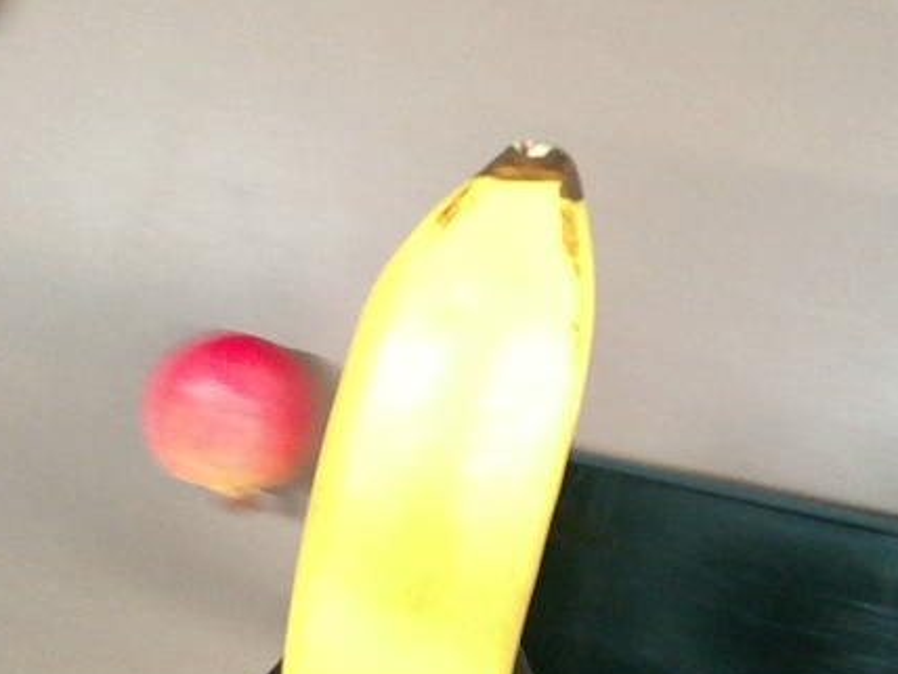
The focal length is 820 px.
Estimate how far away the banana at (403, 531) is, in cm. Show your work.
True span ≈ 3.4 cm
Endpoints: (309, 511), (539, 560)
Span in the image = sqrt((539 - 309)^2 + (560 - 511)^2) = 235 px
Distance = focal length * true span / span in the image = 820 * 3.4 / 235 = 11.9 cm
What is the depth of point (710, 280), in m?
0.40
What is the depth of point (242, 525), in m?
0.44
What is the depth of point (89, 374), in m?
0.45
